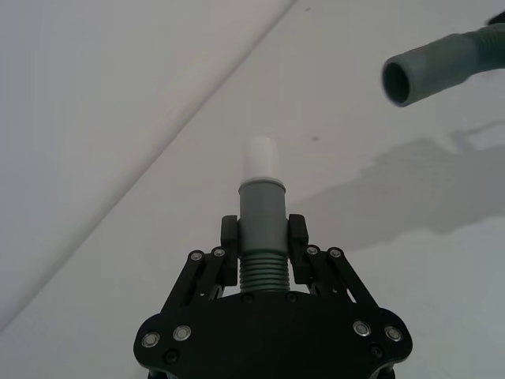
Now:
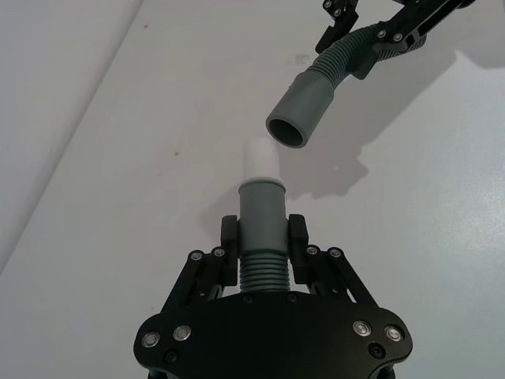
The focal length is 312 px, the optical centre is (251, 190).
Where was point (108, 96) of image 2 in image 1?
[272, 61]
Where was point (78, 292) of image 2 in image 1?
[192, 239]
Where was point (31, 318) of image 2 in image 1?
[144, 245]
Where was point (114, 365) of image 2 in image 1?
hidden
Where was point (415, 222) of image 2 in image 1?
out of view
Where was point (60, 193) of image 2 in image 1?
[200, 139]
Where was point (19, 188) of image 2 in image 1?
[167, 123]
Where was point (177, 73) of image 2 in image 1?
[354, 56]
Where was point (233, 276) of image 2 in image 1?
on the gripper
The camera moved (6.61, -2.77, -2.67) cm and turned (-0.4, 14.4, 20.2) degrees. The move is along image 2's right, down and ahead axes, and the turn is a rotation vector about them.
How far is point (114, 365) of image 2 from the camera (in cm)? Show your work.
Match in image 1: hidden, so can't triangulate
Depth by eye ≈ 27.3 cm
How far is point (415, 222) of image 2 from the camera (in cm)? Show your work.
Match in image 1: out of view, so can't triangulate
Depth by eye ≈ 25.0 cm
